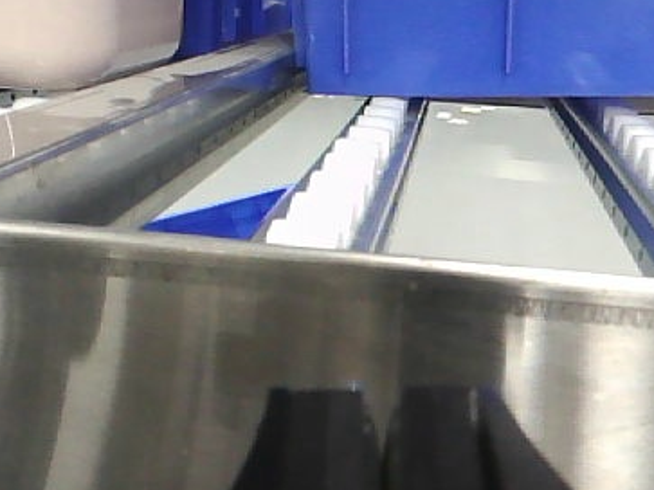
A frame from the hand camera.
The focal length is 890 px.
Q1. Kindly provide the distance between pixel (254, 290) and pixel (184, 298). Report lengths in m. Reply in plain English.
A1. Pixel (254, 290) and pixel (184, 298) are 0.013 meters apart.

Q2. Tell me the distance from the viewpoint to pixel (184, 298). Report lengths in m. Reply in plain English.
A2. In camera coordinates, pixel (184, 298) has a depth of 0.171 meters.

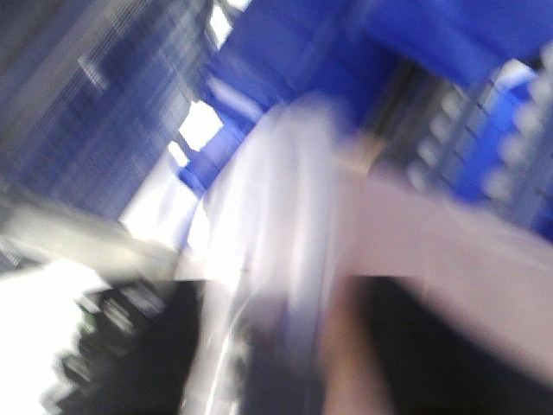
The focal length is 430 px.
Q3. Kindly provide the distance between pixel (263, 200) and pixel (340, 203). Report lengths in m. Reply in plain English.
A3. Pixel (263, 200) and pixel (340, 203) are 0.091 meters apart.

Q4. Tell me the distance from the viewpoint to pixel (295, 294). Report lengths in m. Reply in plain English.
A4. In camera coordinates, pixel (295, 294) has a depth of 0.119 meters.

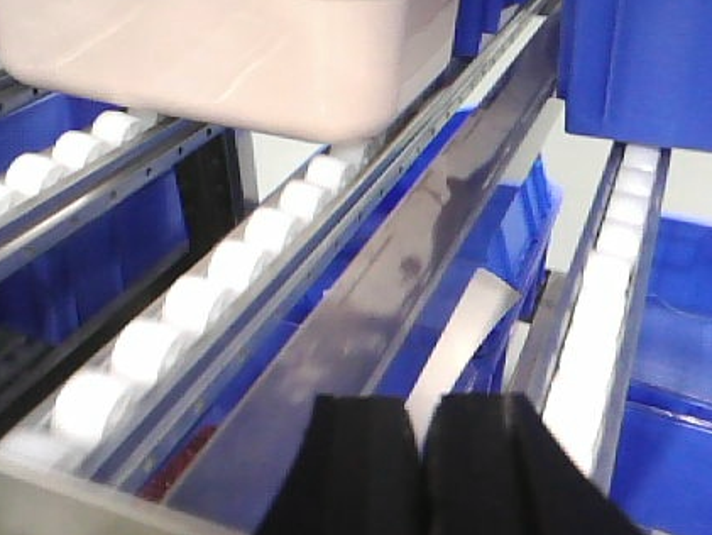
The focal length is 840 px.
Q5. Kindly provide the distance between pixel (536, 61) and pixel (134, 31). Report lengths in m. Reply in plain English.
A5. Pixel (536, 61) and pixel (134, 31) are 0.272 meters apart.

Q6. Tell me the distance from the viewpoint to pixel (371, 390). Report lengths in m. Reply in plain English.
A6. In camera coordinates, pixel (371, 390) has a depth of 0.293 meters.

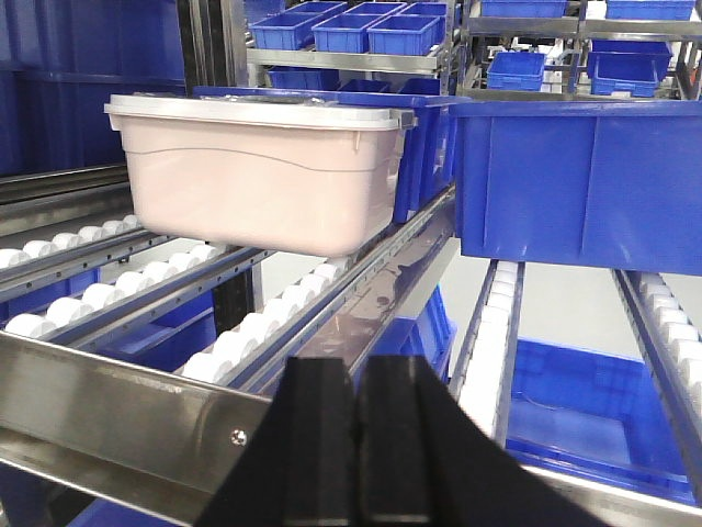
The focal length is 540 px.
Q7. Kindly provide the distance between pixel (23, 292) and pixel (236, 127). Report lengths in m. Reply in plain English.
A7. Pixel (23, 292) and pixel (236, 127) are 0.256 meters apart.

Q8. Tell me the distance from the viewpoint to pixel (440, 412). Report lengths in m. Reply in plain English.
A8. In camera coordinates, pixel (440, 412) has a depth of 0.093 meters.

